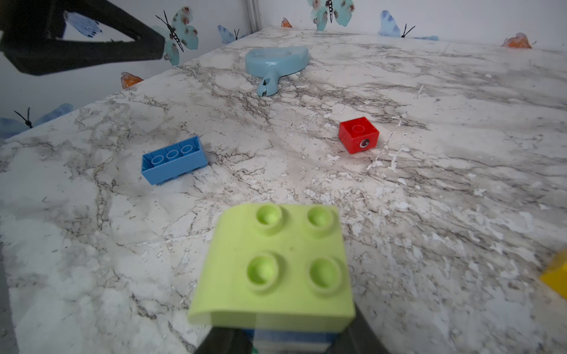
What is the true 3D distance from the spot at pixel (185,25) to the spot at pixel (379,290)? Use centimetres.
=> approx. 69.2 centimetres
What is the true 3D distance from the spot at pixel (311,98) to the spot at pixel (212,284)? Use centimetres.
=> approx. 30.5 centimetres
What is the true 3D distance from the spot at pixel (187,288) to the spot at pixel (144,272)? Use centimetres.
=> approx. 4.3 centimetres
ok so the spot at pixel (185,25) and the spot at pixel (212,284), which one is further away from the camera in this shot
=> the spot at pixel (185,25)
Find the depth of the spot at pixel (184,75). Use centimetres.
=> approx. 44.0 centimetres
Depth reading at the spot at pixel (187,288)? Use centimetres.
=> approx. 15.0 centimetres
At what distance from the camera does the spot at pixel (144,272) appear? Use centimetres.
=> approx. 16.2 centimetres
